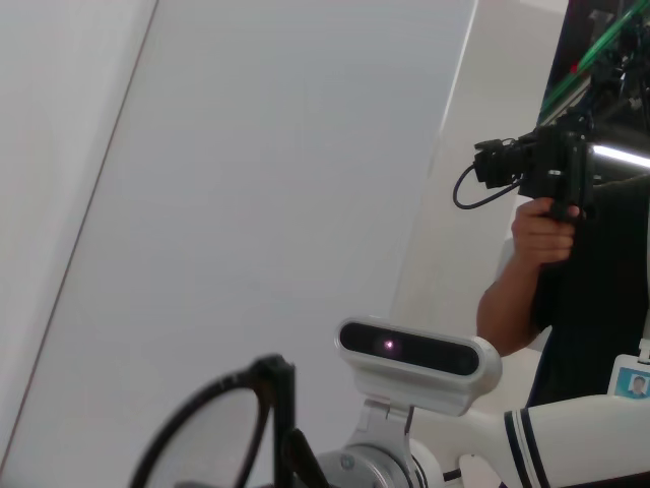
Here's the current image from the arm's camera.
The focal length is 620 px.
Based on this photo, what's the distance between the point at (x=384, y=246) and the point at (x=439, y=127)? Use a full sentence. Measured in 3D, the distance from the point at (x=384, y=246) to the point at (x=439, y=127) is 157 millimetres.
How far from the camera would you say the point at (x=439, y=127) is? Use a full sentence. The camera depth at the point at (x=439, y=127) is 733 millimetres.
Camera-to-point at (x=134, y=193) range? Use a full sentence. The distance from the camera to the point at (x=134, y=193) is 732 millimetres.
